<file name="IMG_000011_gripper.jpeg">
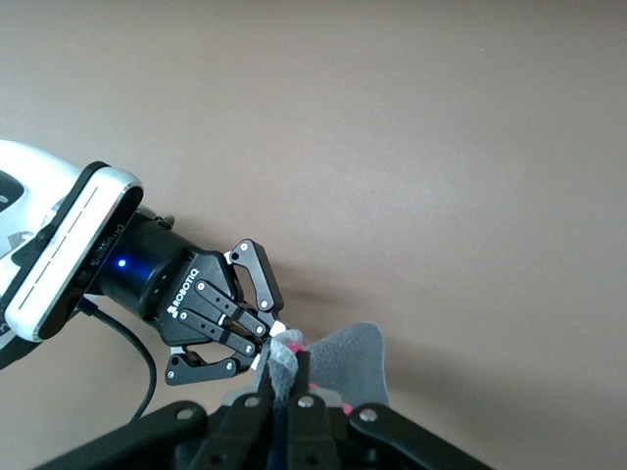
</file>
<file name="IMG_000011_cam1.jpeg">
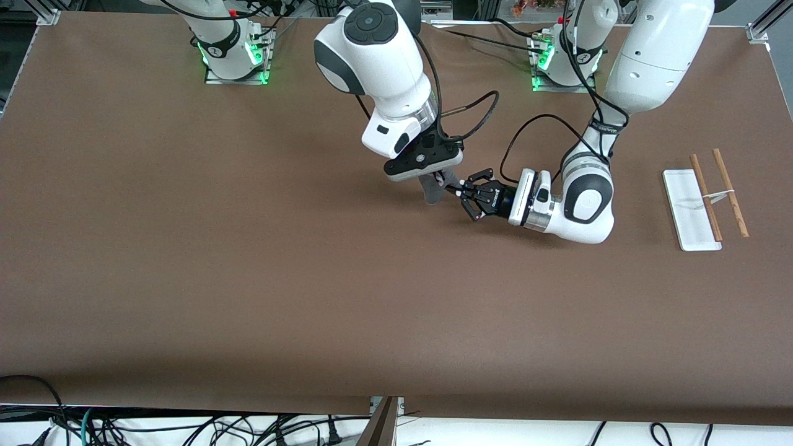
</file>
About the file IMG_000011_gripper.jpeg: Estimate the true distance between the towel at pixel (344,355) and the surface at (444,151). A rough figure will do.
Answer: 14 in
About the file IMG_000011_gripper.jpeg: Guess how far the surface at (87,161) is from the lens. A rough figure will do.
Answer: 24 in
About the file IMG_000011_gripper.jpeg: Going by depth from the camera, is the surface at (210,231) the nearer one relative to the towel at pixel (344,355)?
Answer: No
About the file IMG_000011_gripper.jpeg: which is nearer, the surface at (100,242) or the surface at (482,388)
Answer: The surface at (100,242)
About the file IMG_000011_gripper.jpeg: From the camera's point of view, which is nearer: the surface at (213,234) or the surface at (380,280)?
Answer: The surface at (380,280)
